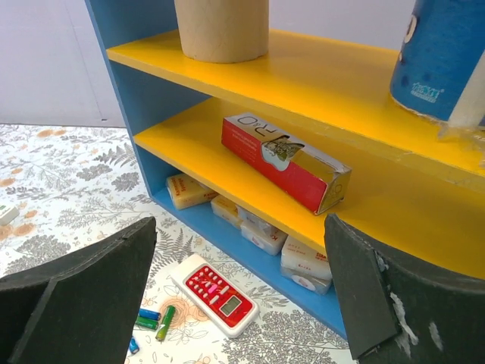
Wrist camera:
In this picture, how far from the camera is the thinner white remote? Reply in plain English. The camera depth at the thinner white remote is 38.1 centimetres.
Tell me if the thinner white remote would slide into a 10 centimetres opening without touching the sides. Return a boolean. true
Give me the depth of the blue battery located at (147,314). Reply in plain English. The distance from the camera to the blue battery located at (147,314) is 38.8 centimetres.
